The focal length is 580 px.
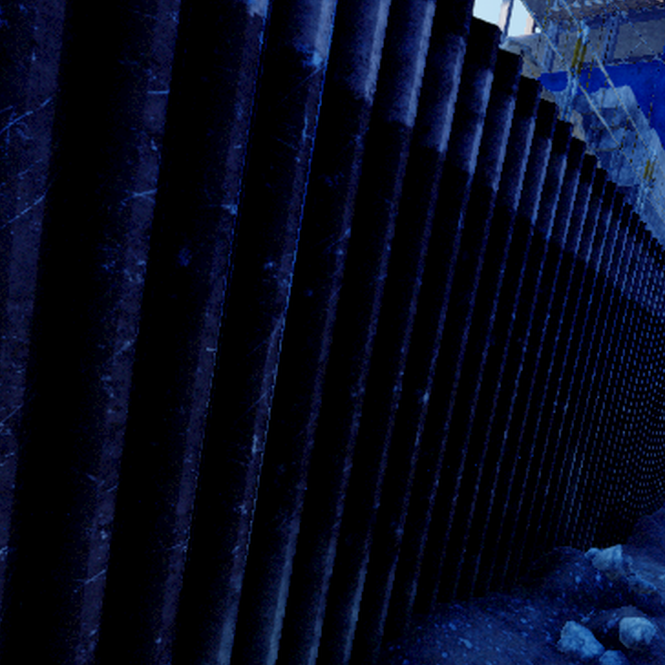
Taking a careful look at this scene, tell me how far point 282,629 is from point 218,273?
2.90m

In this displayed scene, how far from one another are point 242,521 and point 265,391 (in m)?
0.89

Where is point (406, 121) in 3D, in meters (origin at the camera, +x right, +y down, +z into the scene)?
(0.58, -1.51, 4.61)

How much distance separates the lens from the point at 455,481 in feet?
19.9

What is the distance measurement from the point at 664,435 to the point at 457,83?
1375cm

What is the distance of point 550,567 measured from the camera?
8385mm

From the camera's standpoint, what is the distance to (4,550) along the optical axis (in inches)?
109

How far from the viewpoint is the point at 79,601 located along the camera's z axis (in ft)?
10.1

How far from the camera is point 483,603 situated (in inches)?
274

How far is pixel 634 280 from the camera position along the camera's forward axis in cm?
1020

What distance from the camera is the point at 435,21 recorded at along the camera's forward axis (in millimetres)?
4952

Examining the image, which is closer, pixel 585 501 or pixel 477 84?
pixel 477 84

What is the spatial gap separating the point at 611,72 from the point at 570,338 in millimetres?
35112

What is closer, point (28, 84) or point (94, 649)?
point (28, 84)

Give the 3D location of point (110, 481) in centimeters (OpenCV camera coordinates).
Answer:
(-115, 81, 313)

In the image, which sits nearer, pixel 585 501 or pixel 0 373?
pixel 0 373

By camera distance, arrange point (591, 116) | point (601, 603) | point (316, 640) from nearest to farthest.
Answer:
1. point (316, 640)
2. point (601, 603)
3. point (591, 116)

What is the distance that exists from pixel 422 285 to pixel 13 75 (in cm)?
340

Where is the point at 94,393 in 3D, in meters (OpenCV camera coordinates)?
(-1.18, 0.34, 3.08)

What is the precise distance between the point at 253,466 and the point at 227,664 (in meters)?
1.44

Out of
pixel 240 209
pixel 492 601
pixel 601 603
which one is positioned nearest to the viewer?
pixel 240 209

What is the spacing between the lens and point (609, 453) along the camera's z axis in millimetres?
10910

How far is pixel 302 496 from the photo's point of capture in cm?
425
